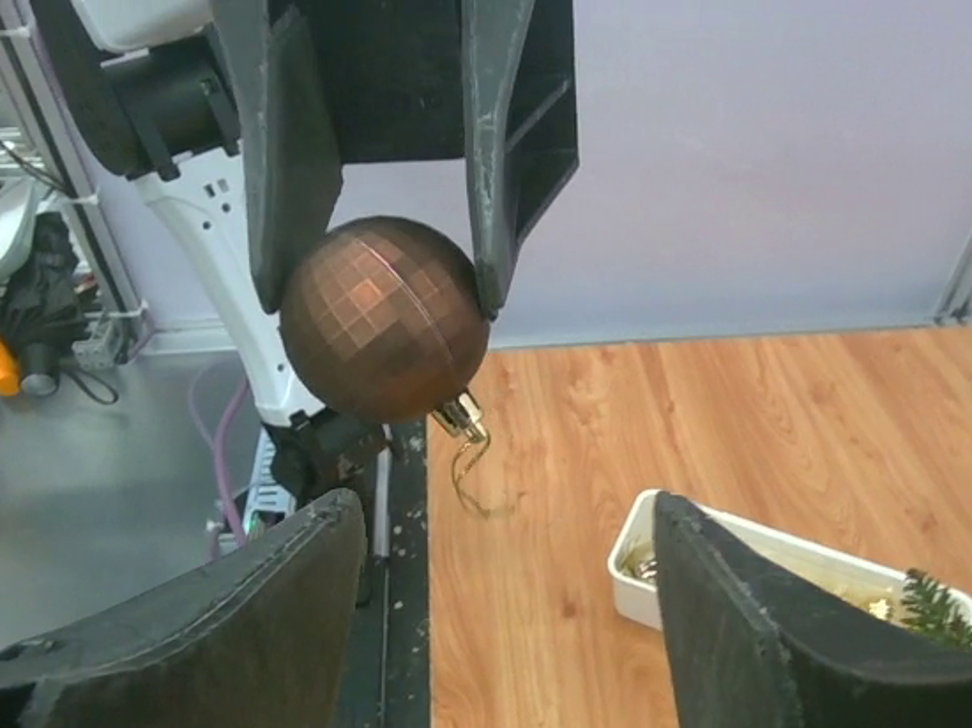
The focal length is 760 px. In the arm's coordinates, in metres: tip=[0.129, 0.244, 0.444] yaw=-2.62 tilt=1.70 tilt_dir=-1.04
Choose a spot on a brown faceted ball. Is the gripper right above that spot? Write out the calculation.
Brown faceted ball: at (386, 331)
Where the gripper would land: below the image
Gap right in the image ≈ -0.027 m
Gap up in the image ≈ 0.028 m
Image right, in the arm's axes = (cos(yaw), sin(yaw)) = (cos(-2.62), sin(-2.62)) = (-0.867, -0.498)
Image up, in the arm's axes = (-sin(yaw), cos(yaw)) = (0.498, -0.867)
Move = gap right × image right + gap up × image up = -0.027 × (-0.867, -0.498) + 0.028 × (0.498, -0.867) = (0.037, -0.011) m
New position = tip + move = (0.129, 0.244) + (0.037, -0.011) = (0.166, 0.233) m
Distance to move = √(0.037² + (-0.011)²) = 0.039 m
Lined up (within 0.02 m)? 0.039 ≥ 0.02, so no
